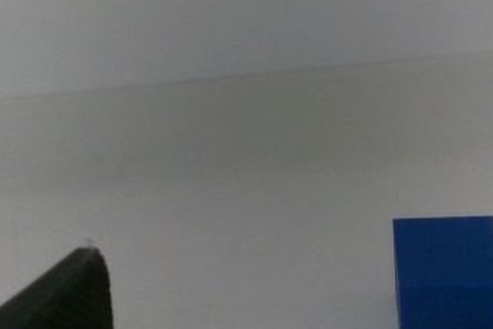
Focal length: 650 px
Q: Which way to the cube from the tool tip, left or right?
1. right
2. left
A: 1
Q: Along the gripper's pointing direction, would the cube lie beyond a 29 cm advance?
1. Yes
2. No
A: 2
